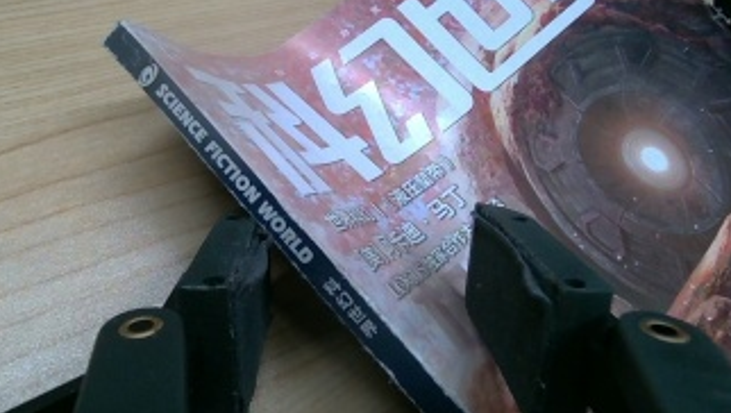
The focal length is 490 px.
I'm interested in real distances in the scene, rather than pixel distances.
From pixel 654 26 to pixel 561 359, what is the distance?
134mm

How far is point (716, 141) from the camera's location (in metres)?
0.15

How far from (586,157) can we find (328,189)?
0.08 meters

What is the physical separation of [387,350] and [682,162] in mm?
114

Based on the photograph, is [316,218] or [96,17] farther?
[96,17]

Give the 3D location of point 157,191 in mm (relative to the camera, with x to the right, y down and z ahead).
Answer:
(-50, -4, 114)

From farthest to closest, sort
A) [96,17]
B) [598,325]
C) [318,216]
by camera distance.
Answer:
[96,17], [318,216], [598,325]

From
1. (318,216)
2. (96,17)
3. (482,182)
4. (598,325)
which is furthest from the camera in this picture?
(96,17)

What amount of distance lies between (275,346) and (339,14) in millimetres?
98

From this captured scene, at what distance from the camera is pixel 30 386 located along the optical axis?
83 mm

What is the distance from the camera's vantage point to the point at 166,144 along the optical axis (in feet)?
0.41

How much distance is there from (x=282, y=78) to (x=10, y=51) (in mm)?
76

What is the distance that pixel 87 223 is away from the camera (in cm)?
10.4

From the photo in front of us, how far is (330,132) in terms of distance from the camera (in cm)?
11.5

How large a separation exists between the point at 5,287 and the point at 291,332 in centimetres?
5.8

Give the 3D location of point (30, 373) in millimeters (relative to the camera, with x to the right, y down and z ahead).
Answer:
(-61, 31, 84)

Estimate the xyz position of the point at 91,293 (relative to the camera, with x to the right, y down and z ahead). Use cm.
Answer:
(-5.6, 1.8, 9.6)

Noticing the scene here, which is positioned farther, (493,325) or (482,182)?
(482,182)

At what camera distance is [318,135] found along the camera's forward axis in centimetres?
11.3

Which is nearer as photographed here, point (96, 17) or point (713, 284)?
point (713, 284)

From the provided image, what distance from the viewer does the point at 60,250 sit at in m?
0.10

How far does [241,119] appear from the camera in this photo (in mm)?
96

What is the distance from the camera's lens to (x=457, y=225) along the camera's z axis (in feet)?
0.36
